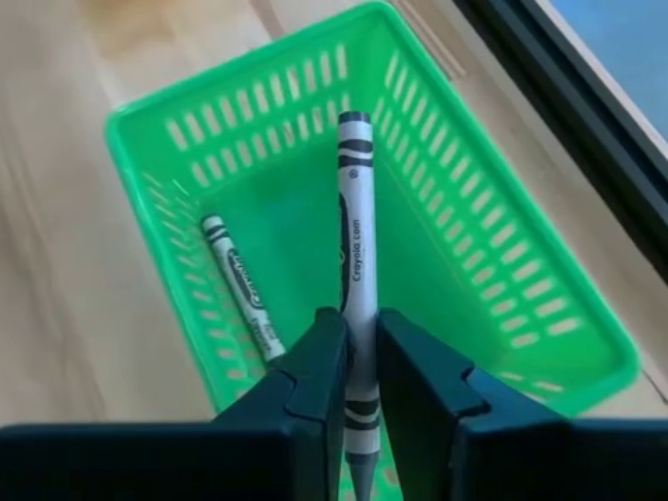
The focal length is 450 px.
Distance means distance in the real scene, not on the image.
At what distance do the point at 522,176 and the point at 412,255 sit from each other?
0.066 meters

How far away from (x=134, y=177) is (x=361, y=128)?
3.28 inches

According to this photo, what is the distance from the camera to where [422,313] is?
0.609 feet

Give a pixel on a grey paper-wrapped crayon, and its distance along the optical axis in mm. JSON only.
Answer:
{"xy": [354, 238], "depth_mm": 104}

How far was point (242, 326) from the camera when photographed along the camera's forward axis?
18.6cm

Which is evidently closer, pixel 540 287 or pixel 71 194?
pixel 540 287

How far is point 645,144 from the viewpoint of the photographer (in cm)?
19.4

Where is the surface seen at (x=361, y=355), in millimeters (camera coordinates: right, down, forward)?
(6, 23, 99)

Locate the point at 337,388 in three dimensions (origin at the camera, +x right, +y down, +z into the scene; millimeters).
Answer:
(1, 23, 74)

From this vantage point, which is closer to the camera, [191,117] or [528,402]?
[528,402]

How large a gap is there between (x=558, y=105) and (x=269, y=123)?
0.440 feet

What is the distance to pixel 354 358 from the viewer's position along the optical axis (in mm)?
99

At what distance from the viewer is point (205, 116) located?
16.7 centimetres

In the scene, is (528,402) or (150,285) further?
(150,285)

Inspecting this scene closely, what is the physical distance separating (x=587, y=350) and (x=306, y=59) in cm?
13.8

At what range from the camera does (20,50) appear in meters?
0.232

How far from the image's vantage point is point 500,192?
0.499ft

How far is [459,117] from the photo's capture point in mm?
155
